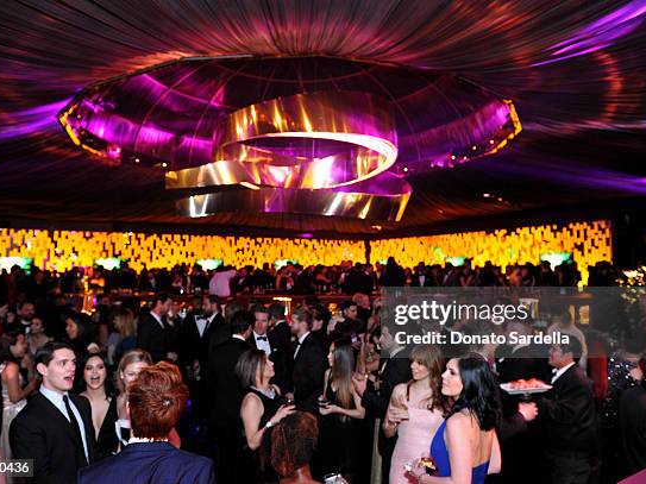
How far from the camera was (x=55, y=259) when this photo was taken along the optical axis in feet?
64.9

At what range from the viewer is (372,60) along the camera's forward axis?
667 cm

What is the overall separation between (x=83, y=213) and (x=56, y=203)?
83.6 inches

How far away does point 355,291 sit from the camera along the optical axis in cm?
1309

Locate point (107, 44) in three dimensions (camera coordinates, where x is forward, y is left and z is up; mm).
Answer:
(5781, 1811, 1661)

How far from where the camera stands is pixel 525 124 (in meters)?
8.66

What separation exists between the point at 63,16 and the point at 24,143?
16.2 feet

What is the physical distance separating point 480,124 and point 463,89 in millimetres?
649

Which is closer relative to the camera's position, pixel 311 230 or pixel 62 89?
pixel 62 89

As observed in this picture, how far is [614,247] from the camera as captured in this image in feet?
53.2

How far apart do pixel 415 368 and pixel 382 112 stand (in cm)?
456

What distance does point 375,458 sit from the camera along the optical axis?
5329 millimetres

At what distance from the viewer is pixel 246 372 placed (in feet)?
14.8

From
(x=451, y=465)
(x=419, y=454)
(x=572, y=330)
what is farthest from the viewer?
(x=572, y=330)

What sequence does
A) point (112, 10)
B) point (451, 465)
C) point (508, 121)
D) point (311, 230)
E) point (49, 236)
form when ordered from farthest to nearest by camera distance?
point (311, 230) → point (49, 236) → point (508, 121) → point (112, 10) → point (451, 465)

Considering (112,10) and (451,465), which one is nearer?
(451,465)

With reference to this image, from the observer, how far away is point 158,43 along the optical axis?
19.3 feet

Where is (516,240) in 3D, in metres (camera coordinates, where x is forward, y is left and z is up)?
(18.78, -5.26, 0.03)

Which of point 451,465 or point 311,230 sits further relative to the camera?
point 311,230

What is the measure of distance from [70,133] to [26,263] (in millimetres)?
10670

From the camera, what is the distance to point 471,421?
9.86 feet

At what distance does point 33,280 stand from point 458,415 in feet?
40.0

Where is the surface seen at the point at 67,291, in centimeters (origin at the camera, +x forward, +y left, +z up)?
(1488, 554, -108)
